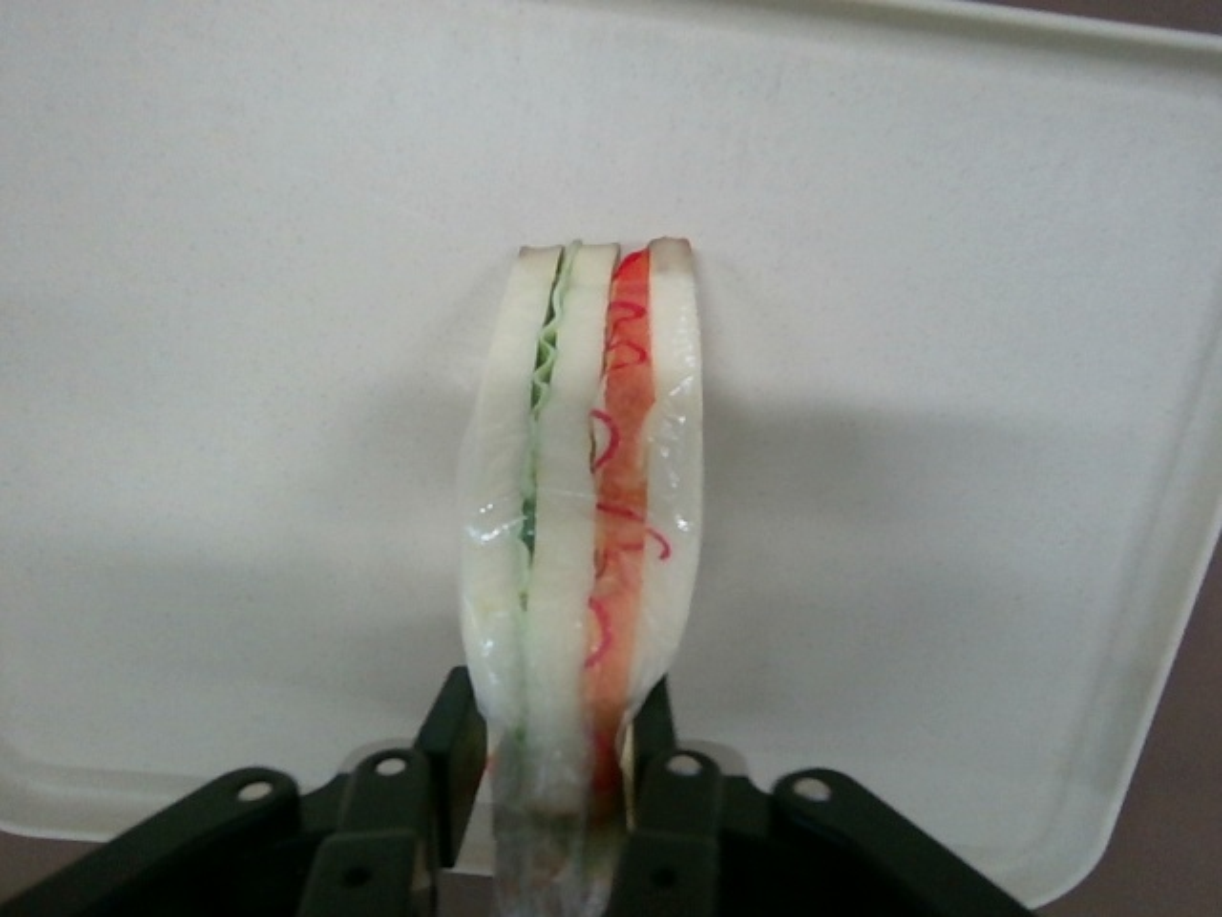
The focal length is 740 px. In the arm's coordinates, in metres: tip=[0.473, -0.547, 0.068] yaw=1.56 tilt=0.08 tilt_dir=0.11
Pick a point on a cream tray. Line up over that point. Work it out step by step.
Cream tray: pixel (230, 383)
Where the gripper would land: (561, 705)
Offset right in the picture: about -0.095 m
Offset up in the picture: about 0.064 m
Picture right, in the arm's axes = (cos(yaw), sin(yaw)) = (cos(1.56), sin(1.56)) = (0.011, 1.000)
Picture up, in the arm's axes = (-sin(yaw), cos(yaw)) = (-1.000, 0.011)
Move = offset right * picture right + offset up * picture up = -0.095 * (0.011, 1.000) + 0.064 * (-1.000, 0.011) = (-0.065, -0.094) m
Target = tip + move = (0.473, -0.547) + (-0.065, -0.094) = (0.408, -0.641) m
Distance to move = sqrt((-0.065)^2 + (-0.094)^2) = 0.114 m
Lined up already (within 0.02 m)? 0.114 >= 0.02, so no
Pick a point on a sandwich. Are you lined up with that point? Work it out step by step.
Sandwich: pixel (583, 516)
Where the gripper would land: (561, 705)
Offset right in the picture: about 0.007 m
Offset up in the picture: about 0.045 m
Picture right, in the arm's axes = (cos(yaw), sin(yaw)) = (cos(1.56), sin(1.56)) = (0.011, 1.000)
Picture up, in the arm's axes = (-sin(yaw), cos(yaw)) = (-1.000, 0.011)
Move = offset right * picture right + offset up * picture up = 0.007 * (0.011, 1.000) + 0.045 * (-1.000, 0.011) = (-0.045, 0.007) m
Target = tip + move = (0.473, -0.547) + (-0.045, 0.007) = (0.428, -0.540) m
Distance to move = sqrt((-0.045)^2 + 0.007^2) = 0.046 m
Lined up (within 0.02 m)? 0.046 >= 0.02, so no
